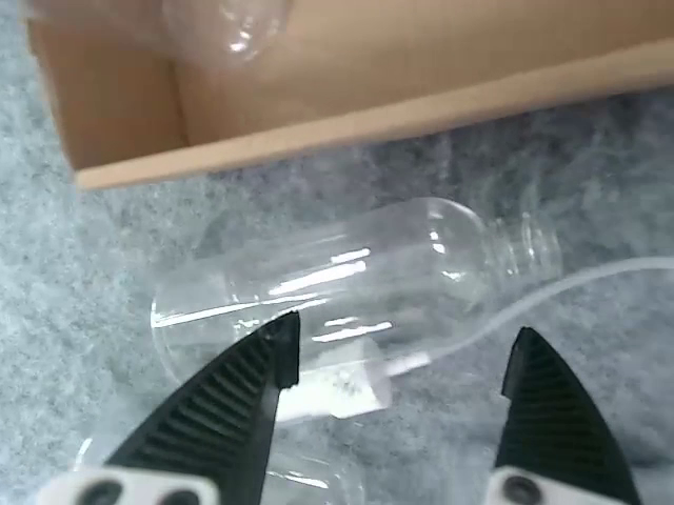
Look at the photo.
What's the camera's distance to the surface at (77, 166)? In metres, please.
0.118 m

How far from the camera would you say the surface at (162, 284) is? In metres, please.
0.180 m

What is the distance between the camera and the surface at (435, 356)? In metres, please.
0.157 m

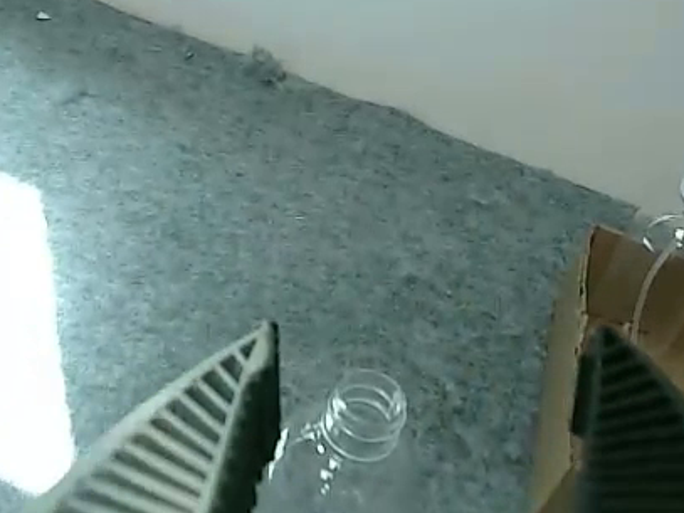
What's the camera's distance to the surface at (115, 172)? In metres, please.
0.417 m

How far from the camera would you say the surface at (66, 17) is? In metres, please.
0.530 m

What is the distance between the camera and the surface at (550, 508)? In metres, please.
0.282 m

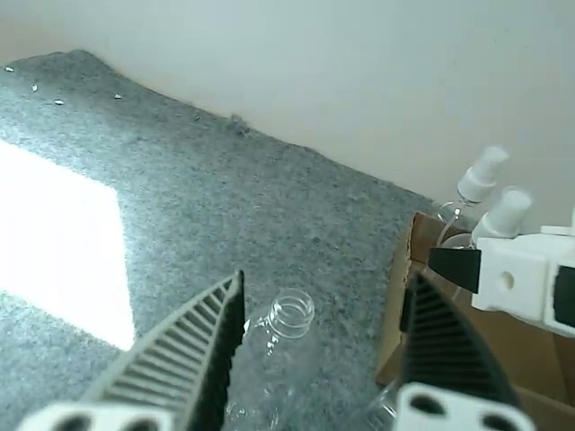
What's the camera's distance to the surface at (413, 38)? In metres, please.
0.420 m

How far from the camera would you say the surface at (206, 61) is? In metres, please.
0.512 m

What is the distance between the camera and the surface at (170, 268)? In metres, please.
0.330 m

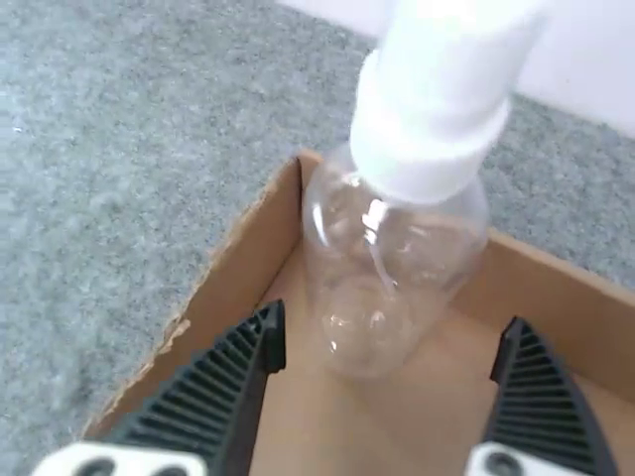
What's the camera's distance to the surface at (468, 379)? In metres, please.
0.169 m

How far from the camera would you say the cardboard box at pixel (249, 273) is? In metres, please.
0.158 m

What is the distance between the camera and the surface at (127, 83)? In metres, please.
0.237 m

